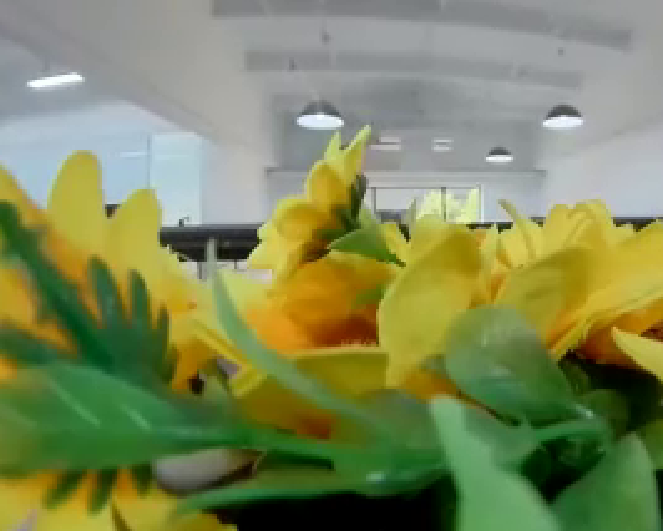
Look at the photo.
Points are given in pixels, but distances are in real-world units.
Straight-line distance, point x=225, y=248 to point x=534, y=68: 18.7 ft.
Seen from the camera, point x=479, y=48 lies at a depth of 14.6 ft.
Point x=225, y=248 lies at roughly 3.3 ft from the camera.
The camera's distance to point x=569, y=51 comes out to 12.9 ft.
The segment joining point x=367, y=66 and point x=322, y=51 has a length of 2.2 ft.
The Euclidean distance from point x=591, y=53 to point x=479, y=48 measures 5.4 ft.
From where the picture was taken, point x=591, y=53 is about 12.6 ft away.
